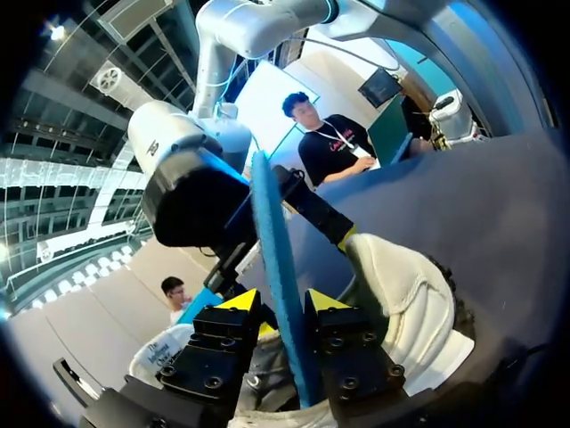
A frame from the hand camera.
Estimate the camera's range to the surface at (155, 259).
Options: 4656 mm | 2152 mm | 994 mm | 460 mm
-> 2152 mm
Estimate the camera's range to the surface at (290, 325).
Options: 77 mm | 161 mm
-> 77 mm
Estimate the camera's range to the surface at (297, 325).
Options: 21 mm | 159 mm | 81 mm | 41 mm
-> 81 mm
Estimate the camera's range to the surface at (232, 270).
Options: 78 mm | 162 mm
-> 162 mm
